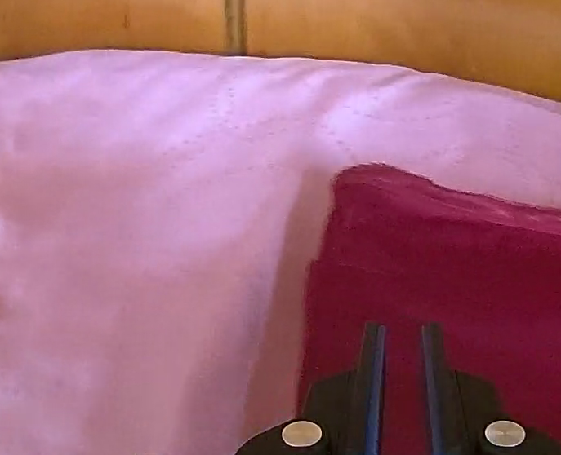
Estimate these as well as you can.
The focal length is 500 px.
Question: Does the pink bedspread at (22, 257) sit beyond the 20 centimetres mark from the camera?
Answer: yes

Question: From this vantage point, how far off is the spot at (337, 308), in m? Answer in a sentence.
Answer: In camera coordinates, the spot at (337, 308) has a depth of 0.200 metres.

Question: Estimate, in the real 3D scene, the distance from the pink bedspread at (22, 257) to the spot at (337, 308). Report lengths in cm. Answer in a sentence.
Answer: The pink bedspread at (22, 257) and the spot at (337, 308) are 20.2 centimetres apart.

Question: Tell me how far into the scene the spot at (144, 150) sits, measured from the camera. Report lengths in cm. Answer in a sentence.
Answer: The estimated depth of the spot at (144, 150) from the camera is 35.0 centimetres.

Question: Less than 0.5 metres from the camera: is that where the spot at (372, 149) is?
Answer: yes

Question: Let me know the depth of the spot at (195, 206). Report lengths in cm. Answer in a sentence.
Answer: The range from the camera to the spot at (195, 206) is 30.4 centimetres.

